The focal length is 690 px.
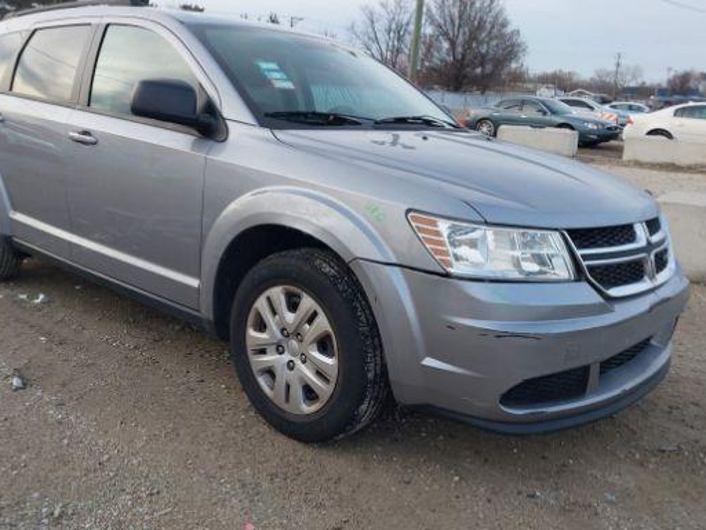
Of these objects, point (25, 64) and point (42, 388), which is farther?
point (25, 64)

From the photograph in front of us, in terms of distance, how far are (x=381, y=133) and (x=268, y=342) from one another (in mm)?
1173

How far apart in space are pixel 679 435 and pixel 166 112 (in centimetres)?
277

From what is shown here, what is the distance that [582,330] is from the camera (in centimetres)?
250

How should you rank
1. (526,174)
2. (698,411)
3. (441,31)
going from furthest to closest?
1. (441,31)
2. (698,411)
3. (526,174)

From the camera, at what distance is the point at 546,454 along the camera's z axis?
10.2 feet

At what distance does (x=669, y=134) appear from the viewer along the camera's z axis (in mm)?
17464

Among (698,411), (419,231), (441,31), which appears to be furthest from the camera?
(441,31)

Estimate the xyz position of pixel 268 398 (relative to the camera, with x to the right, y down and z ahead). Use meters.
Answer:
(-0.37, 0.58, 3.01)

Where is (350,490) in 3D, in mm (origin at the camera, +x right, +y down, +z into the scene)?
(-9, 876, 2732)

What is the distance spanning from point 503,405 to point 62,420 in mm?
1938

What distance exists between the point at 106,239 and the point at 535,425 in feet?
7.71

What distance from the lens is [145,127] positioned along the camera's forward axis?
3.39m

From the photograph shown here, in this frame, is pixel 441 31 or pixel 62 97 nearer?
pixel 62 97

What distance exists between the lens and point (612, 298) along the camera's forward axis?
2632 millimetres

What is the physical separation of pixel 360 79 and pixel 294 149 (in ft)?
3.99

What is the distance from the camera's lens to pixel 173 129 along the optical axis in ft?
10.8

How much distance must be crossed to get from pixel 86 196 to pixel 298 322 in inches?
63.8

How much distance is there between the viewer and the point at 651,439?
3.27 meters

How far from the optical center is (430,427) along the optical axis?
3.27 metres

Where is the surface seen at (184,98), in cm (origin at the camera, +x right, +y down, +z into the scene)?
(-73, -72, 296)

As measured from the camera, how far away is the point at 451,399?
2.53 m

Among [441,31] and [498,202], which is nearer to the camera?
[498,202]
